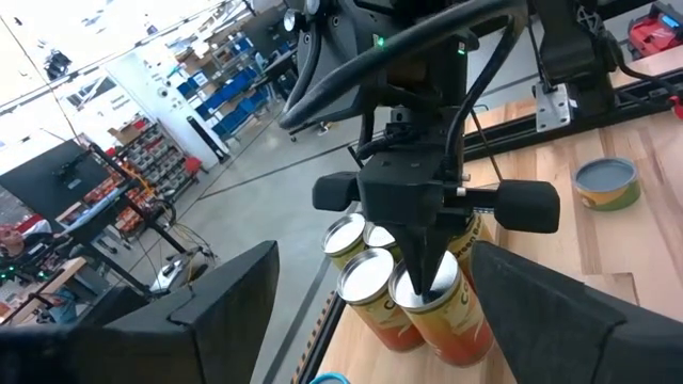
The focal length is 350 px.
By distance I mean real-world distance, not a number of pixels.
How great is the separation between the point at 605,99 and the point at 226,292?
0.635 meters

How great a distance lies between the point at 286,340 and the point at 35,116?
4.275m

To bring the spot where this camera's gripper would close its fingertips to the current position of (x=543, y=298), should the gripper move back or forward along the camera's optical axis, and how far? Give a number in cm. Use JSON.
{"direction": "back", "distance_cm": 3.7}

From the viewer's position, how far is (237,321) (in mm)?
75

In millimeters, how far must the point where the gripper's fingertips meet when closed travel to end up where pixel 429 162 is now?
127

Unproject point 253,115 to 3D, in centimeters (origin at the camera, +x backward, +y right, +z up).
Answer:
(-592.4, -156.2, 137.0)

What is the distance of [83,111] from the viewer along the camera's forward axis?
4.380 metres

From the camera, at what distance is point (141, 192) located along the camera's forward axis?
354.1 cm

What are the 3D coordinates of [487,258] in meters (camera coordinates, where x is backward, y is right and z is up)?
(-0.095, 0.039, -0.017)

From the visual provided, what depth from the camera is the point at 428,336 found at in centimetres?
31.2

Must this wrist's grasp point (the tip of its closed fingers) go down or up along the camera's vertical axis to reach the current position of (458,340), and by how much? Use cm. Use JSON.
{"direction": "down", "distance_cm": 11.3}

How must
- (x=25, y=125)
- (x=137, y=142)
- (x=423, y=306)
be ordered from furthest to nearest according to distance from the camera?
(x=137, y=142) > (x=25, y=125) > (x=423, y=306)

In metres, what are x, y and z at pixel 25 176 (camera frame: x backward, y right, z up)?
(-2.508, -2.343, 0.140)

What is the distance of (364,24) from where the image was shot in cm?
18.3

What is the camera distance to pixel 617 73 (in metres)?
0.583

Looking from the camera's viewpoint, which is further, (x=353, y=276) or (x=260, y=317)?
(x=353, y=276)

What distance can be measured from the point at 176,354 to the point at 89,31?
19.488 feet

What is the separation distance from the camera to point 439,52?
234mm

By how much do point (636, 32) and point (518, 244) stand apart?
69.20 inches

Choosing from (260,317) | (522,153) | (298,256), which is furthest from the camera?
(298,256)

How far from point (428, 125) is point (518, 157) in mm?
419

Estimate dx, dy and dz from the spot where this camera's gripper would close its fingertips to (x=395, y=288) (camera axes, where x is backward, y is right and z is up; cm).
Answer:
(-21.0, 3.7, -6.7)

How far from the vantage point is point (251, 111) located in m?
5.866

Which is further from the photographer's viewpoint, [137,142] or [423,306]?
[137,142]

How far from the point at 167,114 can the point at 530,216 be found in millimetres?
5845

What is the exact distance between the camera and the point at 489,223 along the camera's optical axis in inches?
17.75

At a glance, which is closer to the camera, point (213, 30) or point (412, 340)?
point (412, 340)
